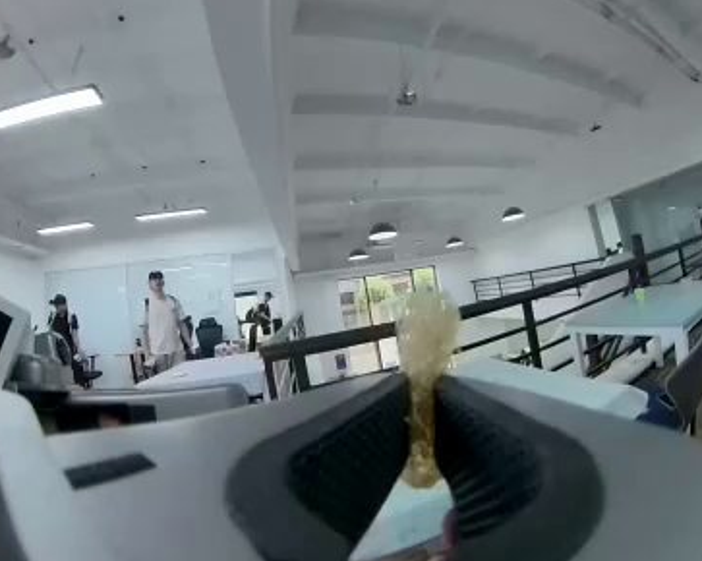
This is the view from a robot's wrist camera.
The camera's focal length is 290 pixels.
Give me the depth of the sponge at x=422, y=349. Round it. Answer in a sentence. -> The distance from the camera to the sponge at x=422, y=349 is 10 cm.
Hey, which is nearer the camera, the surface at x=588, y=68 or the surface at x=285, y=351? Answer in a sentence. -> Between the surface at x=588, y=68 and the surface at x=285, y=351, the one that comes first in depth is the surface at x=285, y=351.
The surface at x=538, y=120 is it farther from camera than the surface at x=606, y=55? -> yes
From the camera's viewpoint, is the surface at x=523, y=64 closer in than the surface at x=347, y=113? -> yes
